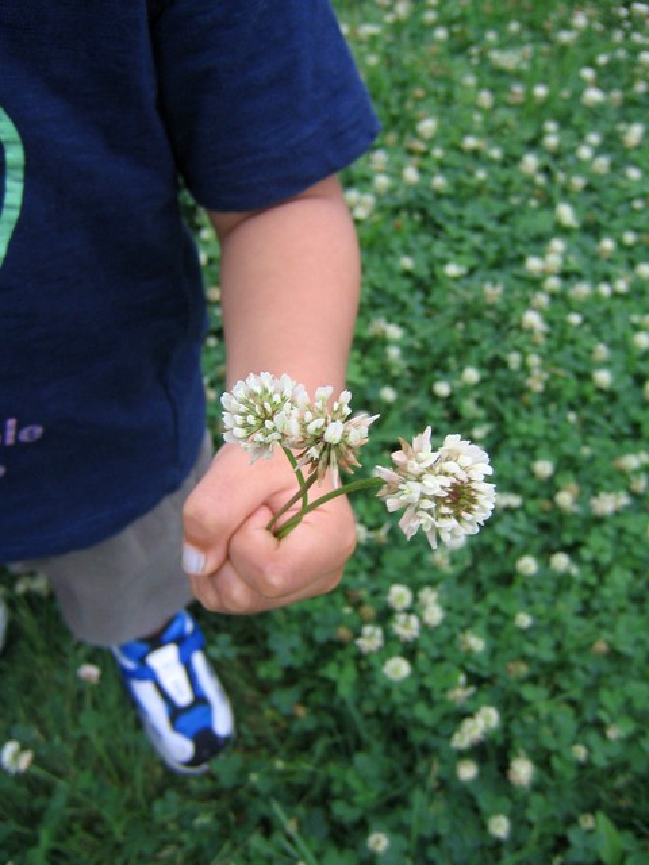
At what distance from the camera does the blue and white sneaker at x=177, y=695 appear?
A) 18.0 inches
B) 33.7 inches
B
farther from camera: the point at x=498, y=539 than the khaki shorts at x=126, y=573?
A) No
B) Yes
B
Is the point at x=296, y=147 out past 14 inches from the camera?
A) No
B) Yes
B
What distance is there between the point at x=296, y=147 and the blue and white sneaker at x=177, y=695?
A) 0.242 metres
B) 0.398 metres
B
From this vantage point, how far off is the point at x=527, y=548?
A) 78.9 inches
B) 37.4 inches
B
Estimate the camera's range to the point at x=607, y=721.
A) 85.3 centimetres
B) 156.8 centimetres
A
